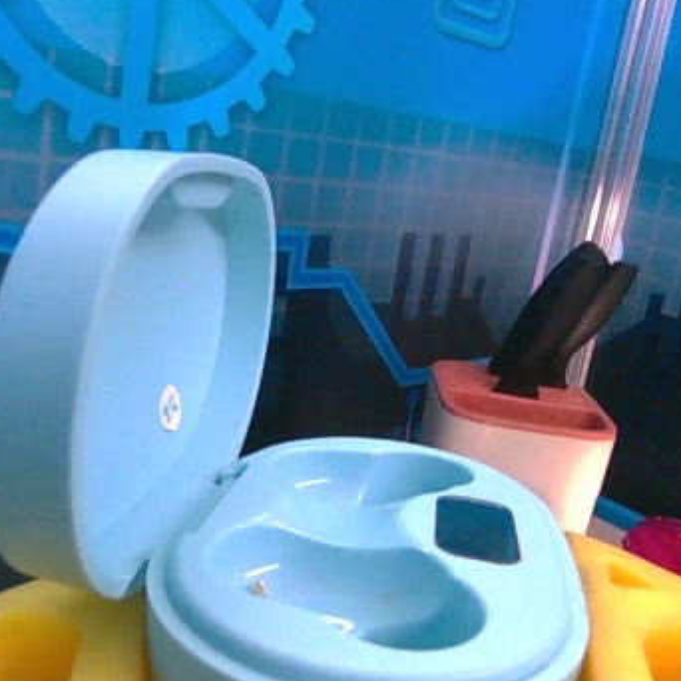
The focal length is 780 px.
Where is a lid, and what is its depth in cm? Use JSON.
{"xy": [130, 315], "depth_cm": 7.3}
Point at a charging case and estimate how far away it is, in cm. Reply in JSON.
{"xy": [365, 604], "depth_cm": 7.0}
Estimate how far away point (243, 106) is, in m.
0.56
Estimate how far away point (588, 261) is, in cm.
59.7
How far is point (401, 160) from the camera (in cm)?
69.2
